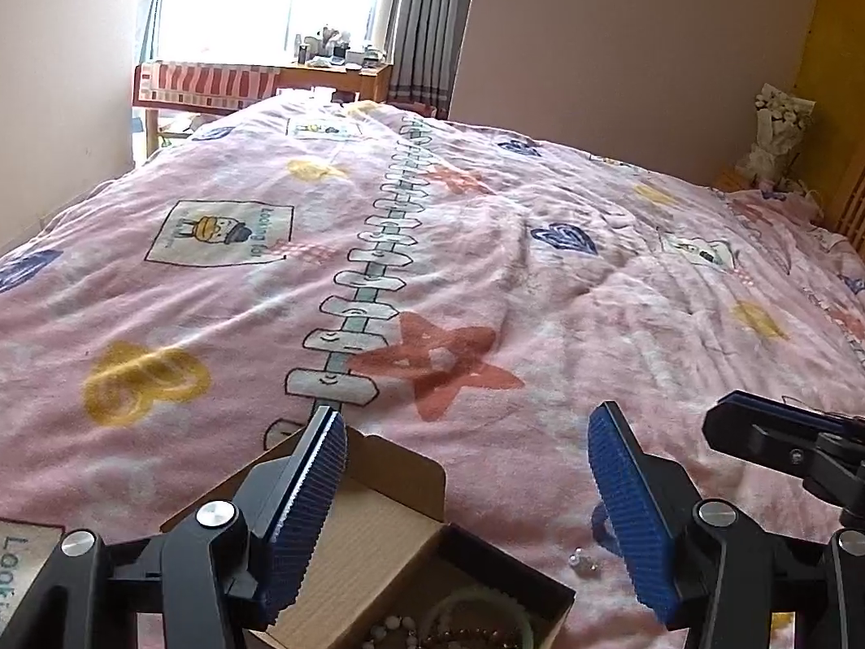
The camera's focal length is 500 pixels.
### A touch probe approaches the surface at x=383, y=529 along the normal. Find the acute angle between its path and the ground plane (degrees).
78 degrees

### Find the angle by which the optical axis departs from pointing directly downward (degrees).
55 degrees

